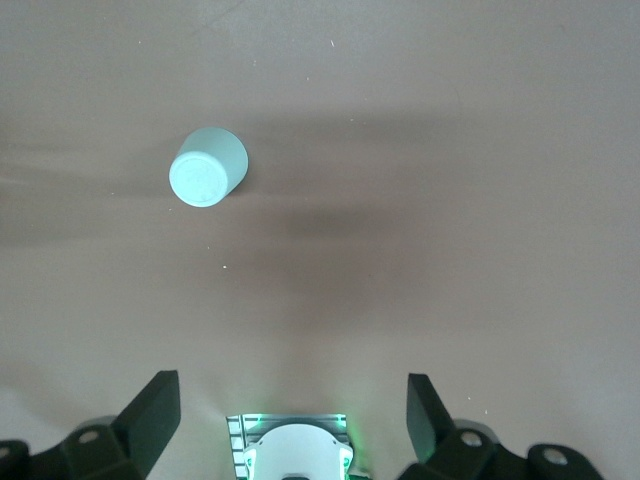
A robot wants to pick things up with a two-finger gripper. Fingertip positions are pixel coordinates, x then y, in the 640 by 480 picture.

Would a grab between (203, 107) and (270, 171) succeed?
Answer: No

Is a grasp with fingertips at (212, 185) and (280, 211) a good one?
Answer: No

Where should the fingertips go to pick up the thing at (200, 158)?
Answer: [[176, 138], [238, 195]]

